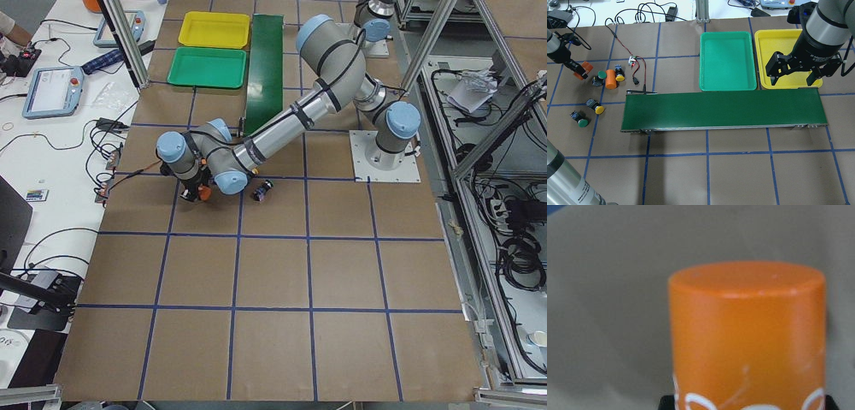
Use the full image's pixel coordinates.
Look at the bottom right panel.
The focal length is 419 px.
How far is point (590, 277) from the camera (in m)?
0.17
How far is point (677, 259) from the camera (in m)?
0.17
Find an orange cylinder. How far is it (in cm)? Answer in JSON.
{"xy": [747, 359], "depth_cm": 10.7}
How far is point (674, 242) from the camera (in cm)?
16.8
